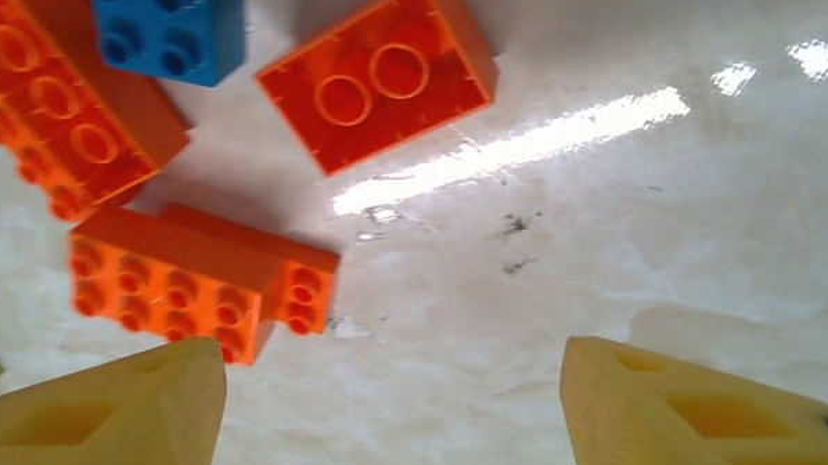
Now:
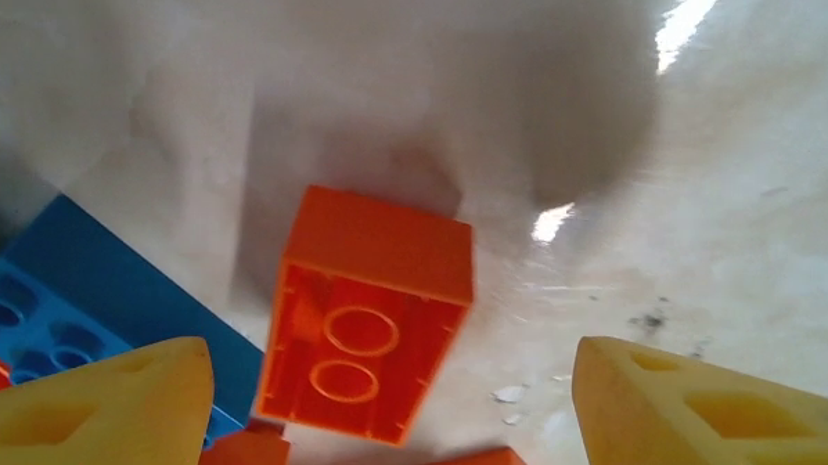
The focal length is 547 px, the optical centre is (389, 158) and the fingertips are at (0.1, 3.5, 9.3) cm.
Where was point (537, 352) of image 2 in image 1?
[436, 196]
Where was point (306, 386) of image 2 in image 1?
[311, 84]
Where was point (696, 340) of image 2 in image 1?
[529, 256]
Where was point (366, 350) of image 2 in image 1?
[383, 88]
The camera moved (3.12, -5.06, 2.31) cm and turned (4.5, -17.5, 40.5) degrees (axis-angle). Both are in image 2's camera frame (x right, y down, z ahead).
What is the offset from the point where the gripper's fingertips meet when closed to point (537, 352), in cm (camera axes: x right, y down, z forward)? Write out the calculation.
Match in image 1: (436, 196)
Lens distortion: small
Corrected for the turn = (436, 196) rotated by (-4.5, 17.5, -40.5) degrees = (631, 137)
Disparity in y = 137 - 352 = -215 px
Pixels from centre = 137 - 158 = -21 px
Depth = (focal length * move down - pixels from centre * move ahead) / disparity = (547 * (-5.06) - (-21) * 2.31) / (-215) = (-2767.82 - (-48.51)) / (-215) = -2719.31 / (-215) = 12.6 cm
Right of the camera = (x - centre x) * depth / focal length = (537 - 389) * 12.6 / 547 = 3.4 cm
Down from the camera = (y - centre y) * depth / focal length = (352 - 158) * 12.6 / 547 = 4.5 cm
From the fingertips = (right, down, depth) - fingertips = (3.4, 4.5, 12.6) - (0.1, 3.5, 9.3) = (3.3, 1.0, 3.3) cm
Between the fingers? no
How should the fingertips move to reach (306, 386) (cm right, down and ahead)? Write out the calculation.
Match in image 1: (311, 84)
Lens distortion: small
Corrected for the turn = (311, 84) rotated by (-4.5, 17.5, -40.5) degrees = (451, 135)
Disparity in y = 135 - 386 = -251 px
Pixels from centre = 135 - 158 = -23 px
Depth = (focal length * move down - pixels from centre * move ahead) / disparity = (547 * (-5.06) - (-23) * 2.31) / (-251) = (-2767.82 - (-53.13)) / (-251) = -2714.69 / (-251) = 10.8 cm
Right of the camera = (x - centre x) * depth / focal length = (306 - 389) * 10.8 / 547 = -1.6 cm
Down from the camera = (y - centre y) * depth / focal length = (386 - 158) * 10.8 / 547 = 4.5 cm
From the fingertips = (right, down, depth) - fingertips = (-1.6, 4.5, 10.8) - (0.1, 3.5, 9.3) = (-1.7, 1.0, 1.5) cm
Between the fingers? maybe
